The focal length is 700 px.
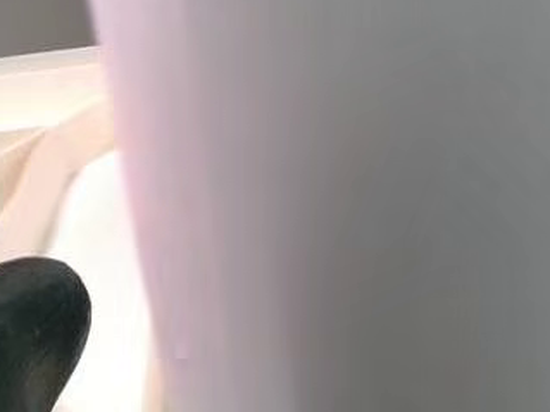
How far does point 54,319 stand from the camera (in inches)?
3.26

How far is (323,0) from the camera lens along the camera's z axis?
0.144 feet

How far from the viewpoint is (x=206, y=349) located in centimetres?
5.9

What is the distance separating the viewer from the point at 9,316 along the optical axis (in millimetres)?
76

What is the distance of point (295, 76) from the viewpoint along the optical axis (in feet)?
0.152

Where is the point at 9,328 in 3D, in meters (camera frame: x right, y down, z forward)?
(-0.029, 0.013, 0.074)

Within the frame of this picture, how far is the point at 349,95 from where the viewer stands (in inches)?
1.81

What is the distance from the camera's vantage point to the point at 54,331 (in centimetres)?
8.2

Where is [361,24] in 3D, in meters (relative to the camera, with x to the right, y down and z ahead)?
(0.005, -0.011, 0.044)

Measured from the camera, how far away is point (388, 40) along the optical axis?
45 mm

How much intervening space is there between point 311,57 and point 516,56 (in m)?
0.013

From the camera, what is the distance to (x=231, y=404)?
0.195ft

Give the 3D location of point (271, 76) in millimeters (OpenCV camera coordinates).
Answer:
(0, -9, 47)
